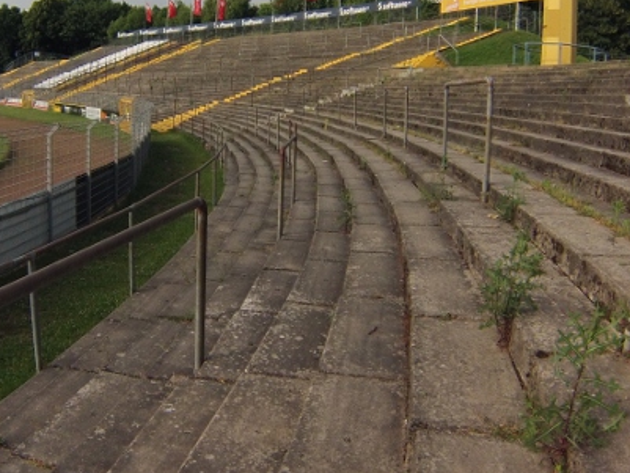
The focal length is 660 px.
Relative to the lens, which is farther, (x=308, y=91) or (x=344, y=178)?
(x=308, y=91)

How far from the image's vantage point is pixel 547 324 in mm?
2806

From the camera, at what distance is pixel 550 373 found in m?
2.41

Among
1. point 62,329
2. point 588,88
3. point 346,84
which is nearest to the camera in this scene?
point 62,329

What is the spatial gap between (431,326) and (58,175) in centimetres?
844

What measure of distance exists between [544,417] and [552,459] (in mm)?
127

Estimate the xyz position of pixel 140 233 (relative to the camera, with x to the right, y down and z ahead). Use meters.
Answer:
(-0.81, -0.02, 2.99)

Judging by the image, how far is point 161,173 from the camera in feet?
54.2

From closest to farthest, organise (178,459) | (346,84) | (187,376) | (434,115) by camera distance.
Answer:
(178,459) → (187,376) → (434,115) → (346,84)

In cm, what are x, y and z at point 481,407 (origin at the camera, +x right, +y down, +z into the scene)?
(60, 62, 245)

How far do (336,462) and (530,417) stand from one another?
0.66 metres

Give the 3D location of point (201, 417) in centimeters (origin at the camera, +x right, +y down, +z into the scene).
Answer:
(-54, 85, 309)

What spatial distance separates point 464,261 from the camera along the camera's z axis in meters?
4.23

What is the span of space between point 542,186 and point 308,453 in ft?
12.4

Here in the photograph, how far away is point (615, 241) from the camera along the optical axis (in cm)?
362

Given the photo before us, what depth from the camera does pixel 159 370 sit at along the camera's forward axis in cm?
425

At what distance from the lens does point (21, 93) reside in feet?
179

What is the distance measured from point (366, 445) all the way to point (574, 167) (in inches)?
163

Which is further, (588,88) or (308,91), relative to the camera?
(308,91)

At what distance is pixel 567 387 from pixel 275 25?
181 feet

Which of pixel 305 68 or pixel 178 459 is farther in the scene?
pixel 305 68

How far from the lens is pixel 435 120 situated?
39.7ft

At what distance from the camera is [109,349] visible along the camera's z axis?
468cm
